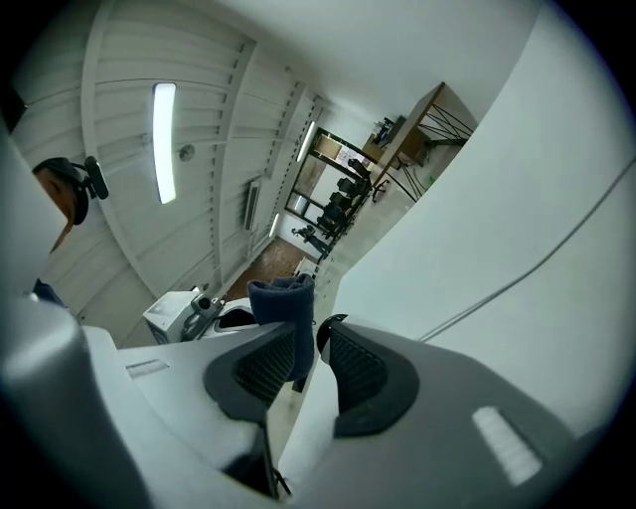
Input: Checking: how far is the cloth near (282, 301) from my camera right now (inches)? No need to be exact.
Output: 4 in.
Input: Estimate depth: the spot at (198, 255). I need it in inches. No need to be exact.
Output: 110 in.
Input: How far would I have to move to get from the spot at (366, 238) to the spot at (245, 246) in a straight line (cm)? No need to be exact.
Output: 362 cm.
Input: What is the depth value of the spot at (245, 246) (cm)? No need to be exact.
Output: 456 cm.
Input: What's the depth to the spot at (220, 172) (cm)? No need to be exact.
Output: 203 cm.
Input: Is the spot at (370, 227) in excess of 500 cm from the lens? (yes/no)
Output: No.
